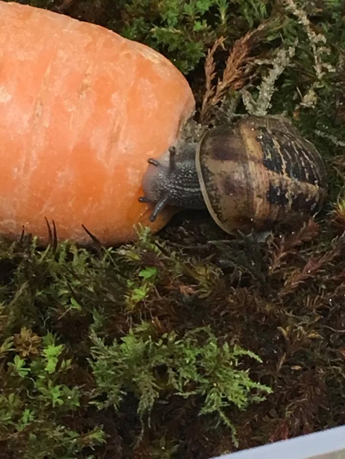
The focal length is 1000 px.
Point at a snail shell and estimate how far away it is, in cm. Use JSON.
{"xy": [259, 173], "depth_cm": 21.3}
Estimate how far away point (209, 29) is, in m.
0.229
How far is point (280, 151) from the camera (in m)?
0.216
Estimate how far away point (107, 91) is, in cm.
20.8
